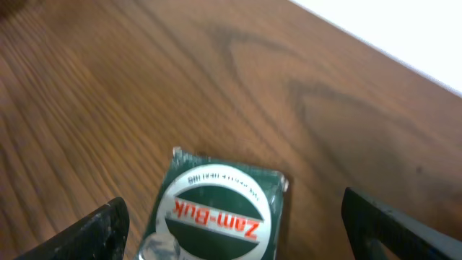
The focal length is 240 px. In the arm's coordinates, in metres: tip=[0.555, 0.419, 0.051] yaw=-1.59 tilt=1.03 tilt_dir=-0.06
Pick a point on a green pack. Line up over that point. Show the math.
Green pack: at (217, 209)
Where the gripper would land: (225, 226)
Offset right in the image ≈ -0.004 m
Offset up in the image ≈ 0.007 m
Image right, in the arm's axes = (cos(yaw), sin(yaw)) = (cos(-1.59), sin(-1.59)) = (-0.019, -1.000)
Image up, in the arm's axes = (-sin(yaw), cos(yaw)) = (1.000, -0.019)
Move = offset right × image right + offset up × image up = -0.004 × (-0.019, -1.000) + 0.007 × (1.000, -0.019) = (0.007, 0.004) m
Goal = tip + move = (0.555, 0.419) + (0.007, 0.004) = (0.562, 0.423) m
Length of the move = √(0.007² + 0.004²) = 0.008 m
Lined up before the move (within 0.02 m)? 0.008 < 0.02, so yes
